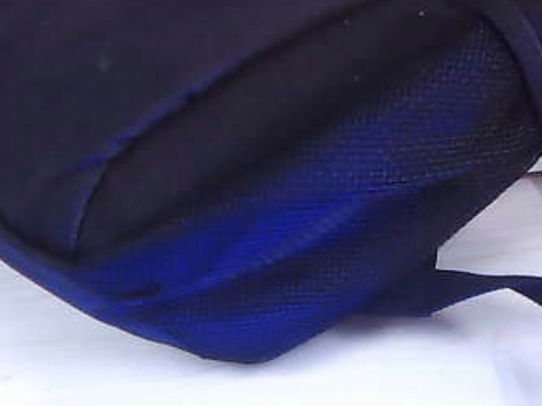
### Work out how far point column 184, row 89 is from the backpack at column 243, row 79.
Around 20 millimeters

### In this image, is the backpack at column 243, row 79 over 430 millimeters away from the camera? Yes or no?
No

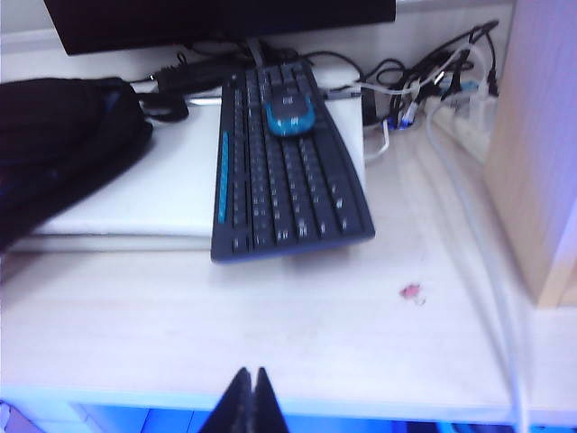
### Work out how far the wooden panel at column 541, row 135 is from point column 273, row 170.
Around 244 millimeters

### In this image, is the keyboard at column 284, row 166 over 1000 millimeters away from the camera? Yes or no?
No

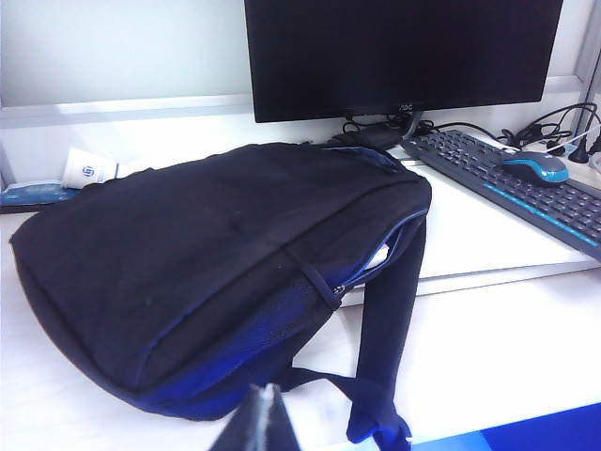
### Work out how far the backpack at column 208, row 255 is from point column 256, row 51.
Around 412 millimeters

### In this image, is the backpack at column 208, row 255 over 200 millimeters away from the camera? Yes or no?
Yes

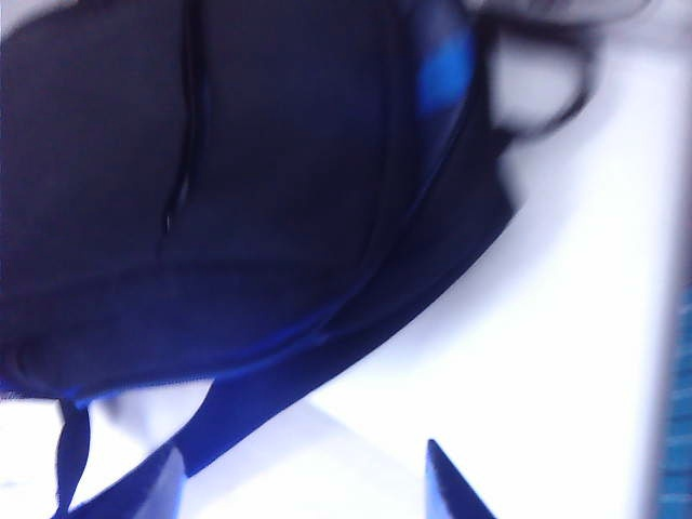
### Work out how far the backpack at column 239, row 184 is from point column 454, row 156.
Around 124 millimeters

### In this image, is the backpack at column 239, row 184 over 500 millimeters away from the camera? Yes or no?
No

